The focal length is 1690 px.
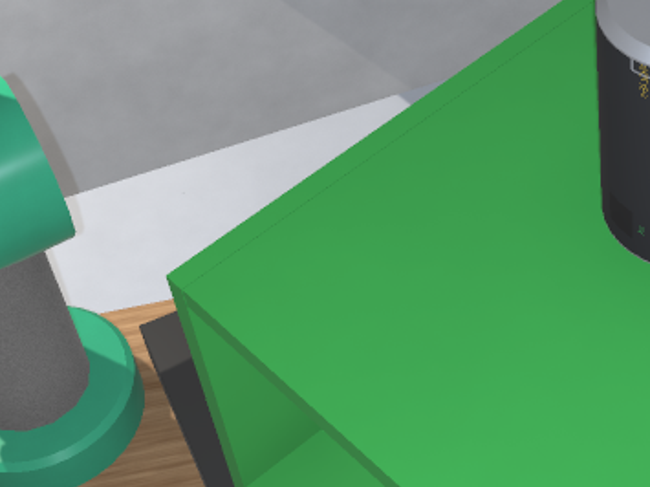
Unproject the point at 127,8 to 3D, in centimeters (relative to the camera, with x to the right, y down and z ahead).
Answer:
(-14.6, -17.4, 125.0)

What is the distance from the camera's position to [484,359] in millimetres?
626

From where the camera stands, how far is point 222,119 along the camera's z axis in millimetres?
1353

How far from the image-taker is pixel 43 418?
960mm

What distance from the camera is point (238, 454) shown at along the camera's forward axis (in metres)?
0.76

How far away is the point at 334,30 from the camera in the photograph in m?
1.32

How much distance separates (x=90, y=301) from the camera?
107.1 centimetres

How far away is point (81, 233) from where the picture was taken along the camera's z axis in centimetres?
111.3

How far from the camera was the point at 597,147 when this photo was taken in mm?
690

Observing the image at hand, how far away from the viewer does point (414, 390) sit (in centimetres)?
62.1
